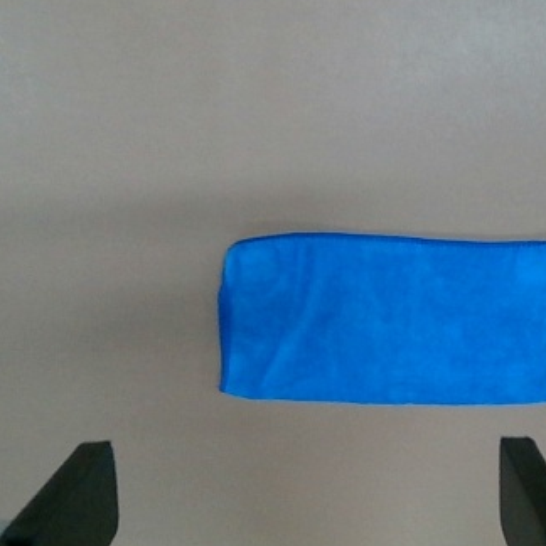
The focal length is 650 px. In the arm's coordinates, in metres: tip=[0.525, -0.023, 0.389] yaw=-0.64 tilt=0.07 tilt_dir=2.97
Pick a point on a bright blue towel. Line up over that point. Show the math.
Bright blue towel: pixel (359, 319)
Spot straight below the gripper: (363, 215)
Gap right in the picture ~ -0.004 m
Gap up in the picture ~ -0.092 m
Picture right, in the arm's axes = (cos(yaw), sin(yaw)) = (cos(-0.64), sin(-0.64)) = (0.802, -0.597)
Picture up, in the arm's axes = (-sin(yaw), cos(yaw)) = (0.597, 0.802)
Move = gap right * picture right + gap up * picture up = -0.004 * (0.802, -0.597) + (-0.092) * (0.597, 0.802) = (-0.058, -0.071) m
Target = tip + move = (0.525, -0.023) + (-0.058, -0.071) = (0.467, -0.094) m
Distance to move = sqrt((-0.058)**2 + (-0.071)**2) = 0.092 m
Lined up before the move (within 0.02 m)? 0.092 >= 0.02, so no
